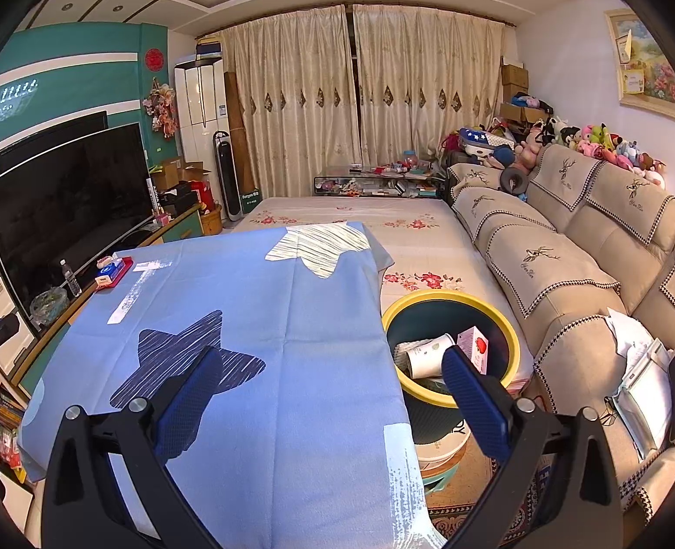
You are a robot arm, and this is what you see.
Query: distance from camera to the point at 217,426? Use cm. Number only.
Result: 21.6
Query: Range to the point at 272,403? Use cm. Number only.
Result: 24.4
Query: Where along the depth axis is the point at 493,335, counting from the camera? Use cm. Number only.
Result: 38.3
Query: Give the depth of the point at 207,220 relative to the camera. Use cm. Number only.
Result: 218.5
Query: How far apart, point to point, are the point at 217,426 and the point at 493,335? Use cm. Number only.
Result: 41.9
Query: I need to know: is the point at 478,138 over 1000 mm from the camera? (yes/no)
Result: Yes.
